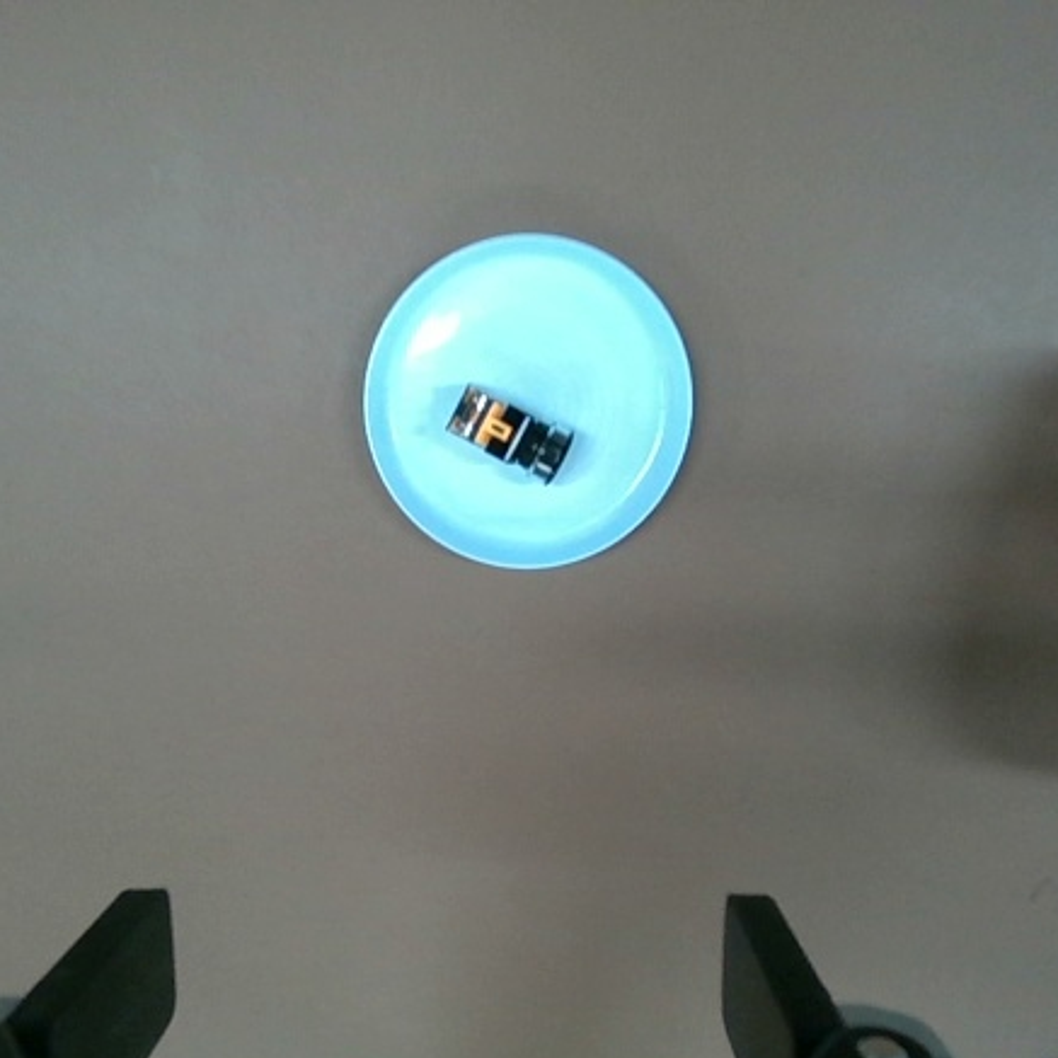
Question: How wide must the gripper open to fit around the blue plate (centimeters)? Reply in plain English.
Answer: Probably around 18.6 centimeters.

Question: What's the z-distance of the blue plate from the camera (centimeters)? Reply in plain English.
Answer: Its depth is about 54.5 centimeters.

